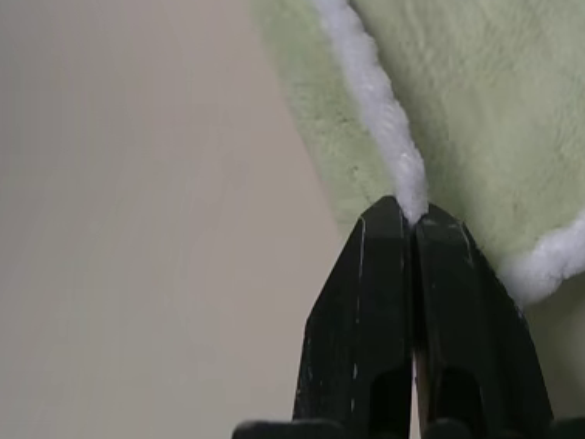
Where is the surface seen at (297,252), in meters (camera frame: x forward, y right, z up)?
(0.155, 0.002, -0.008)

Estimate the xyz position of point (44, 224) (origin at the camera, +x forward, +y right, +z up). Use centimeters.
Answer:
(18.2, -7.1, -0.1)

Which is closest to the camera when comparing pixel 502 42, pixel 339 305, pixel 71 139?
pixel 339 305

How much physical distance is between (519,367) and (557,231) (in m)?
0.043

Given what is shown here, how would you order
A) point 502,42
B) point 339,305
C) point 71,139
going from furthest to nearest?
point 71,139
point 502,42
point 339,305

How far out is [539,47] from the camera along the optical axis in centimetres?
12.4

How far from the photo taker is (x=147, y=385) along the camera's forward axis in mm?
156

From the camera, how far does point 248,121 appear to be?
0.560 ft

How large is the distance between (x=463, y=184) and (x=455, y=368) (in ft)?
0.181

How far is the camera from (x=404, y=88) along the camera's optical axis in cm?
13.6

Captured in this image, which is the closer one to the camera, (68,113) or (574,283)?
(574,283)

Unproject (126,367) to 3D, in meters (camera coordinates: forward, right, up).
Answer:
(0.160, -0.041, -0.037)

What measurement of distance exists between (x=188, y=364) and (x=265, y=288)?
0.026 metres

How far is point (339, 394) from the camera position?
78mm

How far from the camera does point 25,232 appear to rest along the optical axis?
18.4cm

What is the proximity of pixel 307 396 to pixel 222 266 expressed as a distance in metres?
0.083

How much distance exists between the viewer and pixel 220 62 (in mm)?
181

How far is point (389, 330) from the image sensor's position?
0.087m

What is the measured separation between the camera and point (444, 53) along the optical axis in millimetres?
134

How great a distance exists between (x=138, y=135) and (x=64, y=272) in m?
0.043

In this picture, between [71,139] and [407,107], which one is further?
[71,139]
